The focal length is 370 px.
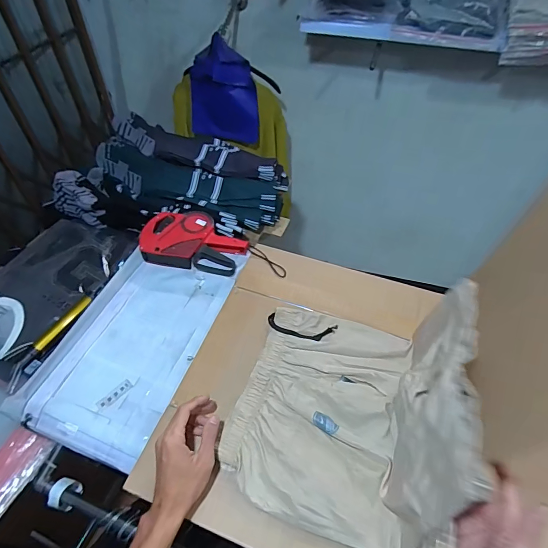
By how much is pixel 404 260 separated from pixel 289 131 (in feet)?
2.71

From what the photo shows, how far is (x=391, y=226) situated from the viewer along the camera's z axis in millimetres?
1771

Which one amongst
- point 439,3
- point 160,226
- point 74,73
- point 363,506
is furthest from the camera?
point 74,73

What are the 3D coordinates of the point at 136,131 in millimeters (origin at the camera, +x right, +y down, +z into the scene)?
(-422, -436, 1121)

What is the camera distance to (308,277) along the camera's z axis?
0.76 metres

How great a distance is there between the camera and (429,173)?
162.4cm

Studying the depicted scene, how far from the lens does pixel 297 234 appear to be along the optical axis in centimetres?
191.4

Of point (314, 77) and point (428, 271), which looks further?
point (428, 271)

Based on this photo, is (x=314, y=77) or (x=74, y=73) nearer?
(x=314, y=77)

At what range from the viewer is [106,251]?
853 mm

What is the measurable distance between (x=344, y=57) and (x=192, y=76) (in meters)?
0.61

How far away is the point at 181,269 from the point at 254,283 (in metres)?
0.16

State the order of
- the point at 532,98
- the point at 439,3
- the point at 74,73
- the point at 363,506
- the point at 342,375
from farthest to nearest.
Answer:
1. the point at 74,73
2. the point at 532,98
3. the point at 439,3
4. the point at 342,375
5. the point at 363,506

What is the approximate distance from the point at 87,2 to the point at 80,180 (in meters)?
1.24

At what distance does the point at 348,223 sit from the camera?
6.032 ft

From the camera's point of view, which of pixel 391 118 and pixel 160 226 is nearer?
pixel 160 226

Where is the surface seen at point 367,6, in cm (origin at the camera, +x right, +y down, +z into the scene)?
(28.9, -82.3, 112.6)

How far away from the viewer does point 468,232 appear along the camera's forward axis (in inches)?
63.94

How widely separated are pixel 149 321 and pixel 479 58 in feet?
4.80

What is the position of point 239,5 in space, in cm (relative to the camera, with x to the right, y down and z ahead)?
(-13.3, -105.0, 143.2)

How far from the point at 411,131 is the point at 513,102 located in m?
0.37

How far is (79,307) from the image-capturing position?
0.75 meters

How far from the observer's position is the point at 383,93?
1511 mm
